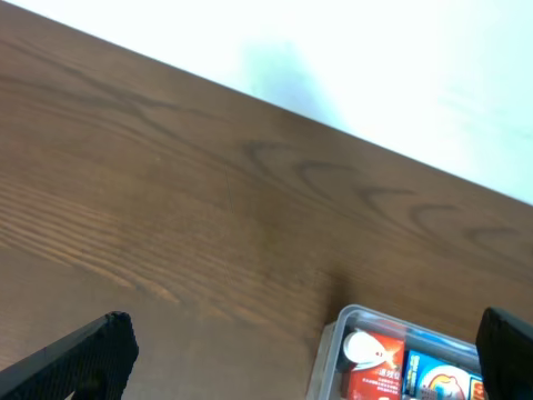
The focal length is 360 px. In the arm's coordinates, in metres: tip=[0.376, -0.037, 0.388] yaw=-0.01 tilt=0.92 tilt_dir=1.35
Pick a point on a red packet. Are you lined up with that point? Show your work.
Red packet: at (373, 349)
Going straight down, the gripper lands at: (212, 358)
Gap right in the picture ≈ 0.162 m
Gap up in the picture ≈ 0.009 m
Picture right, in the arm's axes = (cos(yaw), sin(yaw)) = (cos(-0.01), sin(-0.01)) = (1.000, -0.010)
Picture up, in the arm's axes = (-sin(yaw), cos(yaw)) = (0.010, 1.000)
Move = gap right · picture right + gap up · picture up = 0.162 · (1.000, -0.010) + 0.009 · (0.010, 1.000) = (0.162, 0.007) m
Goal = tip + move = (0.376, -0.037) + (0.162, 0.007) = (0.538, -0.030) m
Distance to move = √(0.162² + 0.007²) = 0.162 m
Lined up (within 0.02 m)? 0.162 ≥ 0.02, so no
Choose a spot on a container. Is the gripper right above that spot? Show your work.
Container: at (430, 342)
Going straight down, the gripper lands at: (212, 358)
Gap right in the picture ≈ 0.261 m
Gap up in the picture ≈ 0.019 m
Picture right, in the arm's axes = (cos(yaw), sin(yaw)) = (cos(-0.01), sin(-0.01)) = (1.000, -0.010)
Picture up, in the arm's axes = (-sin(yaw), cos(yaw)) = (0.010, 1.000)
Move = gap right · picture right + gap up · picture up = 0.261 · (1.000, -0.010) + 0.019 · (0.010, 1.000) = (0.261, 0.016) m
Goal = tip + move = (0.376, -0.037) + (0.261, 0.016) = (0.637, -0.021) m
Distance to move = √(0.261² + 0.016²) = 0.261 m
Lined up (within 0.02 m)? 0.261 ≥ 0.02, so no
